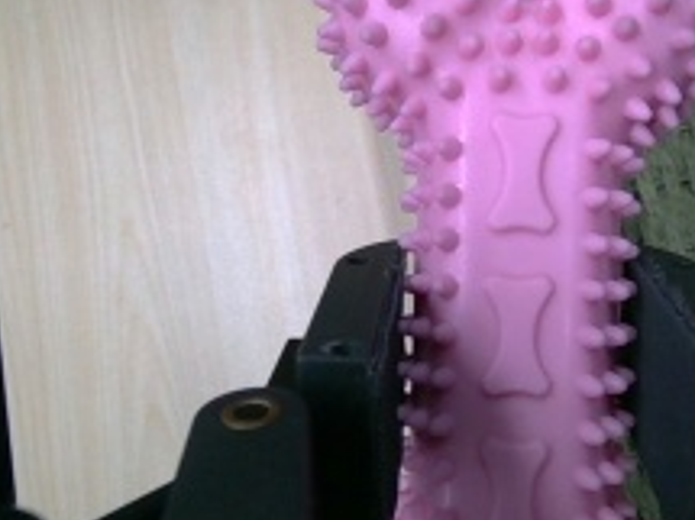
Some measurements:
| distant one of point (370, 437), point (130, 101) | point (130, 101) |
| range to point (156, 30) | 35.6 centimetres |
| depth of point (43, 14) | 37.7 centimetres |
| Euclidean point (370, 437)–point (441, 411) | 1.1 centimetres |
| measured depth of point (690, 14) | 7.2 centimetres |
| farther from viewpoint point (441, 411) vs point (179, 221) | point (179, 221) |
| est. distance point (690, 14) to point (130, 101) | 31.8 centimetres |
